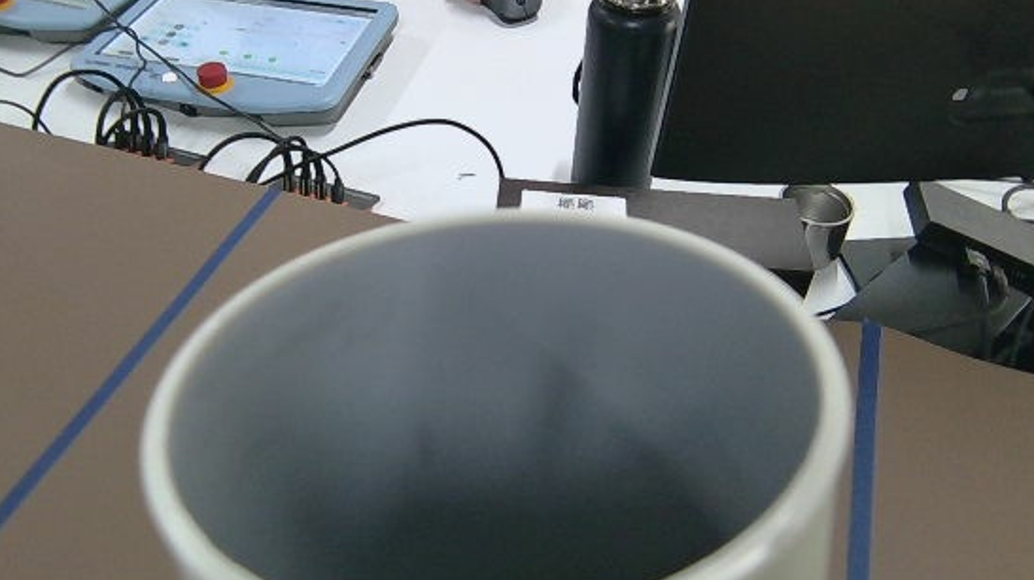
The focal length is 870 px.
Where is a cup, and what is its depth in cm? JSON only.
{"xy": [503, 433], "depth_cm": 15.2}
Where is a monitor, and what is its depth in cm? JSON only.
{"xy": [864, 40], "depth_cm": 50.3}
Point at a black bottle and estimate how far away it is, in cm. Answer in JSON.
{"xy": [632, 12], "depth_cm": 65.2}
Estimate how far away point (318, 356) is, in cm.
13.7
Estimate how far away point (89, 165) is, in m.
0.653
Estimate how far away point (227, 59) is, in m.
0.910
